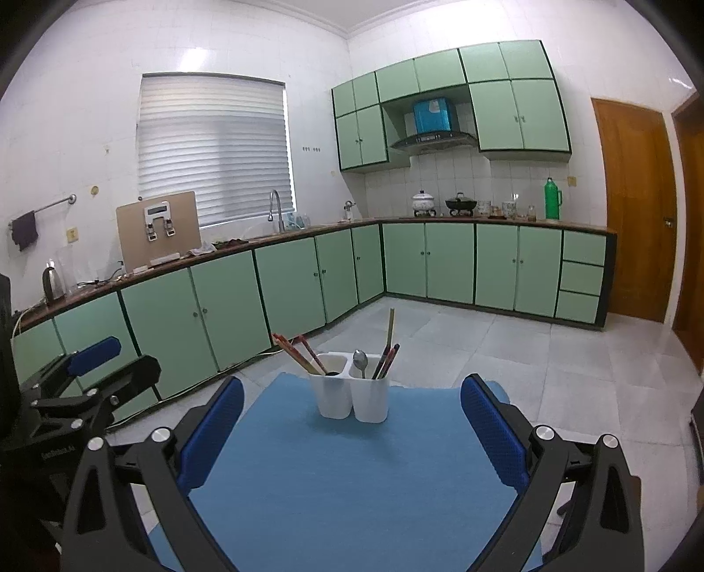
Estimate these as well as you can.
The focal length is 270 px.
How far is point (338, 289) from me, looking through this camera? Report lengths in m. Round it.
approx. 2.23m
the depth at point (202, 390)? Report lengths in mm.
approx. 1446mm
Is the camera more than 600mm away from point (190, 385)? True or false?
true
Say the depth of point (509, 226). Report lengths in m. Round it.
approx. 1.79m
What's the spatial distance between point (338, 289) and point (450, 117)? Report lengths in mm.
approx. 1973mm
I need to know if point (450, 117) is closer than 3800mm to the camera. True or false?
true
